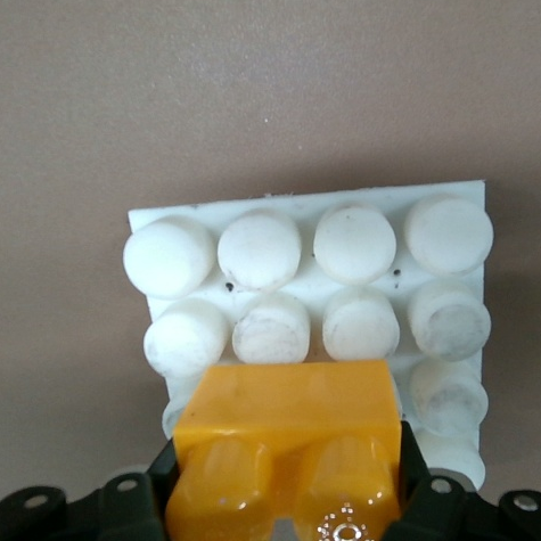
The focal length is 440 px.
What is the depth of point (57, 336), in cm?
18.2
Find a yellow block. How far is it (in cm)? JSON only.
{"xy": [296, 441], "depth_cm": 12.0}
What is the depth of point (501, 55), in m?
0.15
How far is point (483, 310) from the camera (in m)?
0.15
